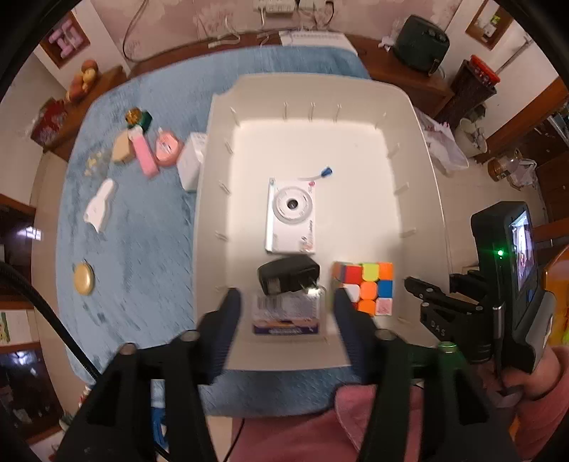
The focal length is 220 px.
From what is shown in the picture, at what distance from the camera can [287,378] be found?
0.235 meters

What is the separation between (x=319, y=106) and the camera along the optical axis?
265mm

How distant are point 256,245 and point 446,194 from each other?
1.252 m

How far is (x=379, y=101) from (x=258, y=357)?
1.141 feet

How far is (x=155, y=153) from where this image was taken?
27.1 cm

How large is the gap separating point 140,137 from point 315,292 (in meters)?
0.341

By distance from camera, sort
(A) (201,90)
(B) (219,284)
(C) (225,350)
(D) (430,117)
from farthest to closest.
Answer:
(D) (430,117) → (A) (201,90) → (B) (219,284) → (C) (225,350)

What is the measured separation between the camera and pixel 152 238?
262mm

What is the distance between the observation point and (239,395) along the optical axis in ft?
0.751

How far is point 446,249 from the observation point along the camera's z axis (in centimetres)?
18.2

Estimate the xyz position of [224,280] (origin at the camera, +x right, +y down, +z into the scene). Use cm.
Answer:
(-7.0, 4.9, 24.0)

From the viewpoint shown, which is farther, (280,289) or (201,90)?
(201,90)

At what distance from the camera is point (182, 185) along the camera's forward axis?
0.841 ft

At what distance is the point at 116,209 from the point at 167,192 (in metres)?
0.100

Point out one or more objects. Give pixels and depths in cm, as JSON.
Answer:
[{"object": "white tray", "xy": [210, 199], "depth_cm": 20.7}, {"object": "white box", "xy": [192, 160], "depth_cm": 23.4}, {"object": "glossy multicolour cube", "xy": [370, 284], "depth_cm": 20.0}, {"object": "flat printed box", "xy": [286, 315], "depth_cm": 21.6}, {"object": "smooth white bin", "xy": [423, 149], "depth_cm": 20.2}]

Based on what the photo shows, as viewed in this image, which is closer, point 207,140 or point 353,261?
point 207,140

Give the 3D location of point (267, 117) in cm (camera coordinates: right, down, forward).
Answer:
(-2.6, -17.5, 28.3)

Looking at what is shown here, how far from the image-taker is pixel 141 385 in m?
0.050
